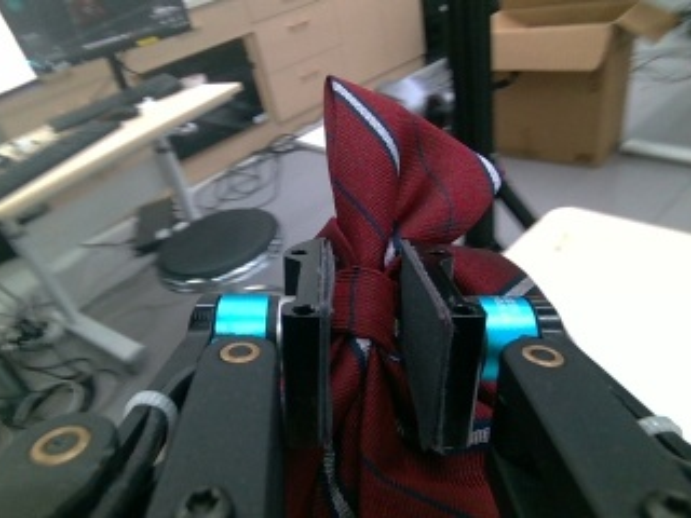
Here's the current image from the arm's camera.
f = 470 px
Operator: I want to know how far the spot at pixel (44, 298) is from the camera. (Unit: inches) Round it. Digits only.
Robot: 70
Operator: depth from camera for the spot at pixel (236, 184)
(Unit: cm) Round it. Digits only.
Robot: 237
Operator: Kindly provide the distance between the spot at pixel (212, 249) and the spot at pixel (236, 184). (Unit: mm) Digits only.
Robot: 1353
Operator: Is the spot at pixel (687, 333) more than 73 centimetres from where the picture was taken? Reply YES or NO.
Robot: NO.
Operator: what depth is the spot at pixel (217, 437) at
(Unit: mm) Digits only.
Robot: 52
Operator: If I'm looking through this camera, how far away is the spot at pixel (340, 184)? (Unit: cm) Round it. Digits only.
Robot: 12
